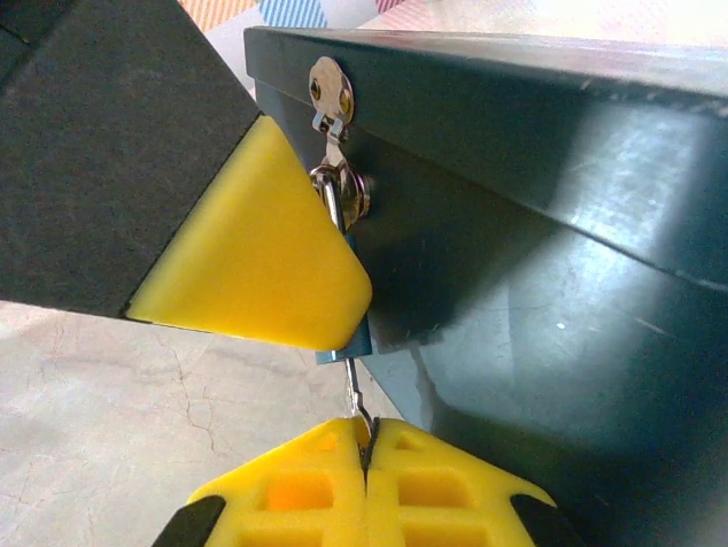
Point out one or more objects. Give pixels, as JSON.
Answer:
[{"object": "tin", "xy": [548, 228]}, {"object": "key", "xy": [356, 401]}]

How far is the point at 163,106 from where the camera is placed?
0.061 meters

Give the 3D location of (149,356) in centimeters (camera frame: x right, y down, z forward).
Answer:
(-11.7, 4.5, 24.3)

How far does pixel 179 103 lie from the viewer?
0.061 m

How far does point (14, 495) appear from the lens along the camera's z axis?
20.3 centimetres

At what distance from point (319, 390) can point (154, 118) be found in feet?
0.471

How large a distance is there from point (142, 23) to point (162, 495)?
0.174m

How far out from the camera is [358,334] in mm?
88

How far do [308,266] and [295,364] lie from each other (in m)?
0.136

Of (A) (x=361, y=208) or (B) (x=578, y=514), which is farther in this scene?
(A) (x=361, y=208)

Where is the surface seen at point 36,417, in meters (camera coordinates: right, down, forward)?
(-0.178, 0.078, 0.239)

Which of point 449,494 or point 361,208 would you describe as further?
point 361,208

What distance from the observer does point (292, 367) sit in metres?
0.201

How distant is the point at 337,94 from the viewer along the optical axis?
0.287 feet

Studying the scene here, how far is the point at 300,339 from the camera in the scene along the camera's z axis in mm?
77

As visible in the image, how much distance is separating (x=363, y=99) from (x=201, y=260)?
4.1 centimetres

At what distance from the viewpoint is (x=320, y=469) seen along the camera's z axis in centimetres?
7.1

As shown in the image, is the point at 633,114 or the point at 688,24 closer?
the point at 633,114
